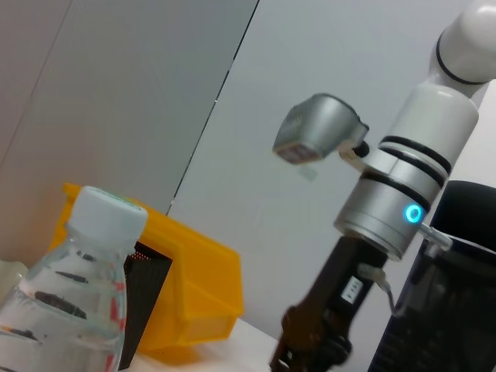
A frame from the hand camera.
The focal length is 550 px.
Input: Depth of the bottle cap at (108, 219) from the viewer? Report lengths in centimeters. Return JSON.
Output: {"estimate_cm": 22.5}
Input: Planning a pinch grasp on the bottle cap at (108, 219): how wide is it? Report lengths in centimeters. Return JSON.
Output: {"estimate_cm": 2.1}
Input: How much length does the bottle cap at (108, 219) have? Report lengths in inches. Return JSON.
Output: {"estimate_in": 1.2}
